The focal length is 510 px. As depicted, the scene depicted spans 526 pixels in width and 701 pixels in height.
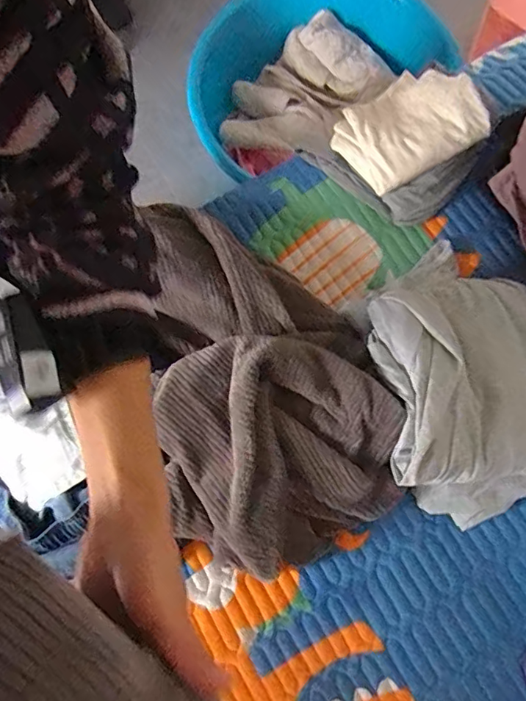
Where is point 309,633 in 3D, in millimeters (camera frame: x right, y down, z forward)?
(50, 301, 547)

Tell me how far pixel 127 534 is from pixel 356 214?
1.694 ft

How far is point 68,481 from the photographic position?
53.2cm

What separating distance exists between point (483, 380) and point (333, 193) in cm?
31.3

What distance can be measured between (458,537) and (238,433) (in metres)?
0.28

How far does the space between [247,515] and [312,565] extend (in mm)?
124

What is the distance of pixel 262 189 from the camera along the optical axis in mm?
702

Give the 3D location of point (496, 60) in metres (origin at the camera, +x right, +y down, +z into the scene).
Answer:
(0.333, -0.412, 0.731)

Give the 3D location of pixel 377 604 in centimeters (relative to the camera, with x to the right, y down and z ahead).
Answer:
(12.4, 27.3, 55.3)

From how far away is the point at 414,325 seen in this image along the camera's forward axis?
52.3 centimetres

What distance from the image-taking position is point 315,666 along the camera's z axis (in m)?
0.54

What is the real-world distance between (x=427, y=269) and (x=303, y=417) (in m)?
0.27

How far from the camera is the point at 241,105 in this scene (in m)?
1.23

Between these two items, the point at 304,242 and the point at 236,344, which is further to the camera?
the point at 304,242

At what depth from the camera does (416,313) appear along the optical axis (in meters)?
0.53

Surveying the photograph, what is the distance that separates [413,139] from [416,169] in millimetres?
36

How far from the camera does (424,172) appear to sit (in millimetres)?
643

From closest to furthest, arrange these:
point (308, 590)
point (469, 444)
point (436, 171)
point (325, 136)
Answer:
1. point (469, 444)
2. point (308, 590)
3. point (436, 171)
4. point (325, 136)

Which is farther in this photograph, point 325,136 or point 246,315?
point 325,136

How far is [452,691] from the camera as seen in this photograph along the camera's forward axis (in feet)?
1.72

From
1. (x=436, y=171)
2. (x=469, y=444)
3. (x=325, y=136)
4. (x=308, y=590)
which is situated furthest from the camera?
(x=325, y=136)

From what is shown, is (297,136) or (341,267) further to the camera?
(297,136)

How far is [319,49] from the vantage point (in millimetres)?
1216
